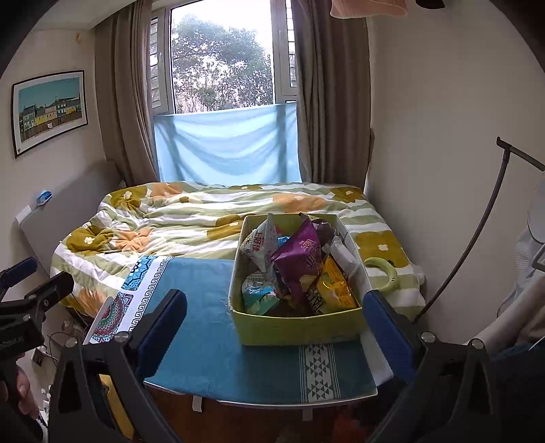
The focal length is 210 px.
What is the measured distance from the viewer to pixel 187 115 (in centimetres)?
137.7

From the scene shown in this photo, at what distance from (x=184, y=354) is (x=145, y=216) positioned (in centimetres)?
107.9

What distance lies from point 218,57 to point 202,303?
174.5 cm

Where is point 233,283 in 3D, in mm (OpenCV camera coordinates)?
(-69, 89, 351)

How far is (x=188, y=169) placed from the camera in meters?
1.610

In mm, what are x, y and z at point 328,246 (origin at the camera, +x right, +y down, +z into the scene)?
(124, 33, 457)

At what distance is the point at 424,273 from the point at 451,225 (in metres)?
0.285

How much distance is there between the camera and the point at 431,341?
2.42 inches

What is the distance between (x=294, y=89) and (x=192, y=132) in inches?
34.30

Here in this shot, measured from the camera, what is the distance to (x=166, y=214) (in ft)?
3.764

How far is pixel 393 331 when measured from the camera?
0.250 ft

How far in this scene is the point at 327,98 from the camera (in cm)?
121.8

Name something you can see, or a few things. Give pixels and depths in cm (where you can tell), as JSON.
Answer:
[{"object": "yellow-green box", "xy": [299, 328], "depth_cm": 31.1}, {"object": "yellow-green ring", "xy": [385, 273]}, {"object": "dark curved rod", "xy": [477, 232]}, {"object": "light blue packet", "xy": [258, 298], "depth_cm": 36.0}, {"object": "yellow bag", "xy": [332, 286], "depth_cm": 34.2}, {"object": "teal cloth", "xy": [217, 351], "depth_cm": 35.8}]

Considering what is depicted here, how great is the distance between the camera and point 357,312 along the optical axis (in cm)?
30.0

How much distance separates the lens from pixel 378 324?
90 millimetres

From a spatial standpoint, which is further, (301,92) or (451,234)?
(301,92)

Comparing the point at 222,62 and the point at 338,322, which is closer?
the point at 338,322

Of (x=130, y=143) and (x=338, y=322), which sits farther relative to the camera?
(x=130, y=143)
